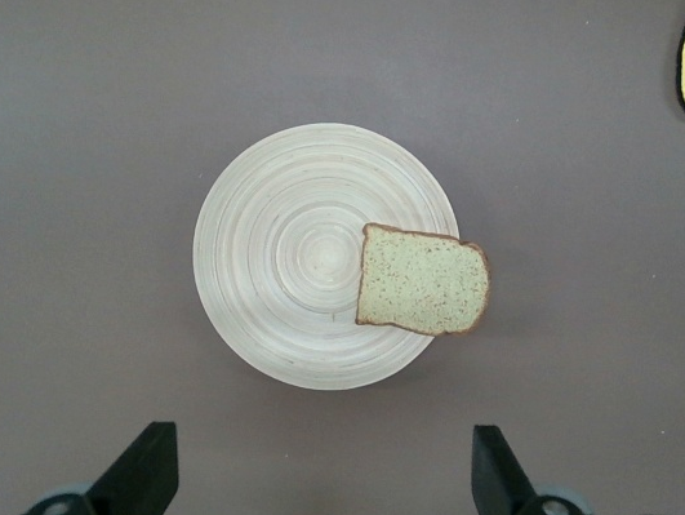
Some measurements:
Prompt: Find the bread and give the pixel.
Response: (423, 282)

